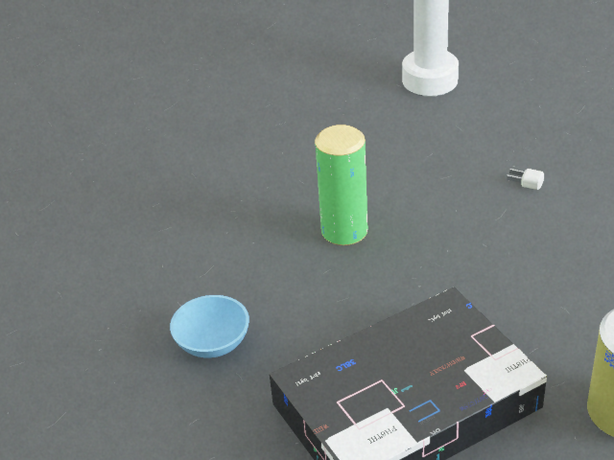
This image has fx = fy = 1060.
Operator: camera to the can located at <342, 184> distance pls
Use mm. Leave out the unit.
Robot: 1136
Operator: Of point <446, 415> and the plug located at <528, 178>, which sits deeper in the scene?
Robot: plug located at <528, 178>
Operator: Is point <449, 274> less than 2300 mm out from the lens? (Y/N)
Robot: Y
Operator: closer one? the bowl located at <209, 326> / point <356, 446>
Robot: point <356, 446>
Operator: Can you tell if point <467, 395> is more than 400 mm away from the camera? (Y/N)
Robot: Y
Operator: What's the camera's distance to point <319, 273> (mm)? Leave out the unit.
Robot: 1164
